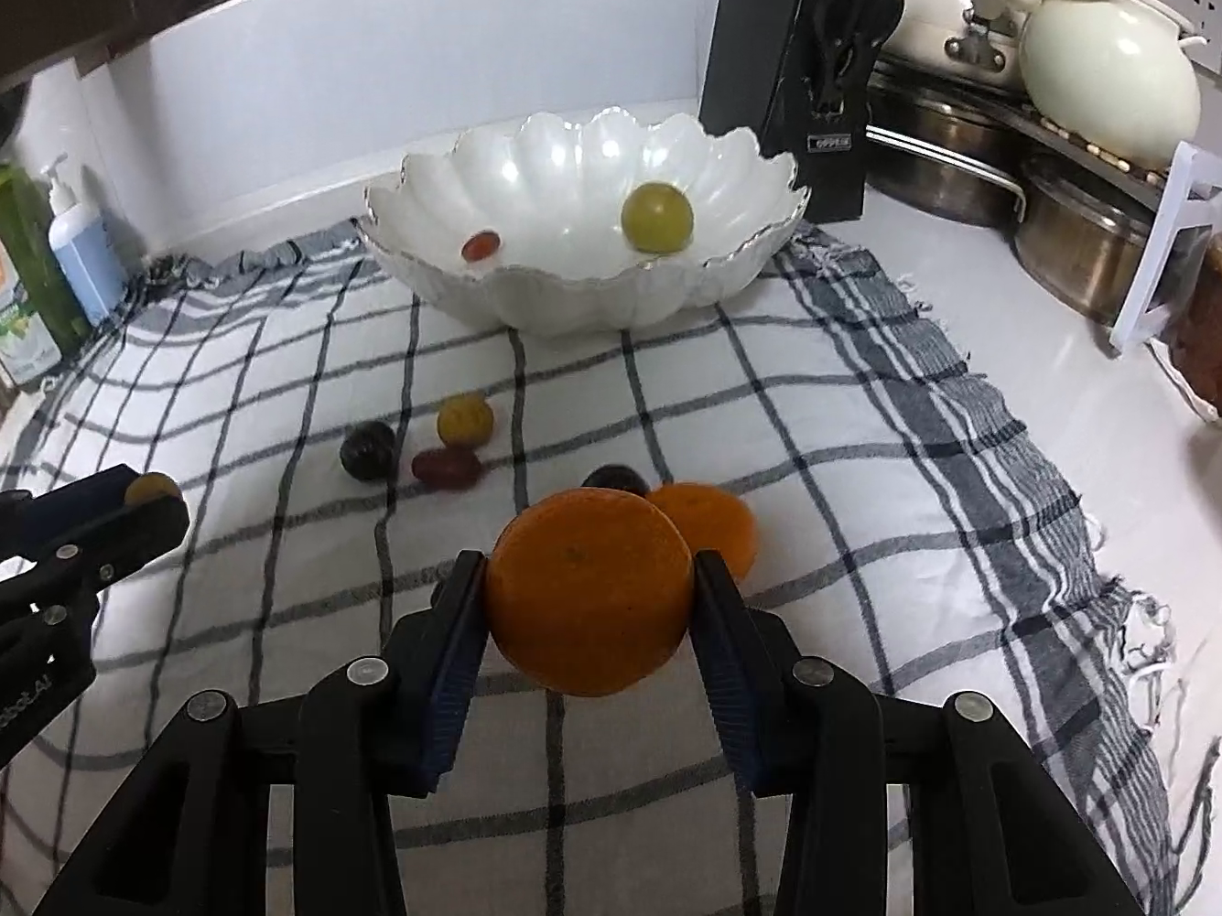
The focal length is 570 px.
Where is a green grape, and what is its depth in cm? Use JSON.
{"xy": [654, 214], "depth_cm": 34.3}
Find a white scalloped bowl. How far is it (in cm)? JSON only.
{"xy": [552, 186], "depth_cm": 43.3}
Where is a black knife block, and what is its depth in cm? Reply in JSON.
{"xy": [765, 45], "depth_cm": 32.8}
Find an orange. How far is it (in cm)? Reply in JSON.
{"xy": [588, 586], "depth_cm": 10.0}
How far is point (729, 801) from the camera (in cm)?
14.4
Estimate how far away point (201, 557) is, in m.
0.22
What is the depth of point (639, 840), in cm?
13.7
